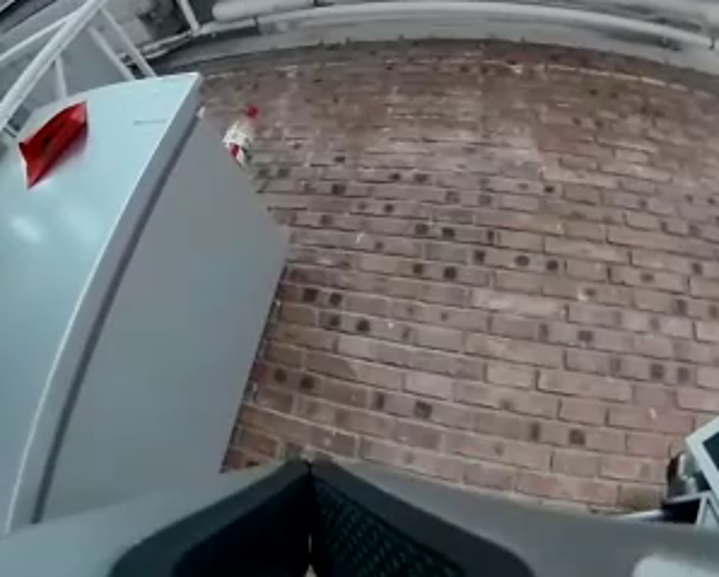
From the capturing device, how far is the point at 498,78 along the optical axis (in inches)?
46.95

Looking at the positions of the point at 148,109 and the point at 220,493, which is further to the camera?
the point at 148,109

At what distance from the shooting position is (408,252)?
986 millimetres

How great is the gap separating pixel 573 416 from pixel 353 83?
1296 mm

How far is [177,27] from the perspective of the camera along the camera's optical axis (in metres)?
1.407

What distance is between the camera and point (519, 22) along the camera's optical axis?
120.3cm

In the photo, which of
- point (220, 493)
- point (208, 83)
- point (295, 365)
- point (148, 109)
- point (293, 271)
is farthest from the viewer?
point (208, 83)

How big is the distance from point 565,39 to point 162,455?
1.874 m

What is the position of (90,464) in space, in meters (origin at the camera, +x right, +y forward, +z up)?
(-0.367, 0.396, -0.252)

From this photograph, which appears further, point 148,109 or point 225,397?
point 225,397

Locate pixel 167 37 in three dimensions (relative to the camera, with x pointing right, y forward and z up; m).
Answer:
(-0.916, 1.436, 1.265)

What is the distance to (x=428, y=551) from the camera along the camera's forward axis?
65 mm

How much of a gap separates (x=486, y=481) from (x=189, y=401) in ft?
2.143

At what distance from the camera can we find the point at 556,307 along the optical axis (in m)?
0.871

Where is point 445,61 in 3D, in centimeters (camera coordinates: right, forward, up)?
(34.7, 126.6, 86.3)

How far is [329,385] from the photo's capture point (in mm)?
883

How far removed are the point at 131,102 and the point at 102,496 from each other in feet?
2.060

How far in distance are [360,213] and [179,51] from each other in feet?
5.129

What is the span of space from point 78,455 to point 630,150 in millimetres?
1532

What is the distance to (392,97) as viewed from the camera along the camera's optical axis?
48.28 inches

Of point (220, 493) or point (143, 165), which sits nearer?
point (220, 493)

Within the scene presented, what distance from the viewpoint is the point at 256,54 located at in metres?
1.497

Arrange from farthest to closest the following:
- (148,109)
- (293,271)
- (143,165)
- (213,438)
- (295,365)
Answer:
1. (293,271)
2. (295,365)
3. (213,438)
4. (148,109)
5. (143,165)
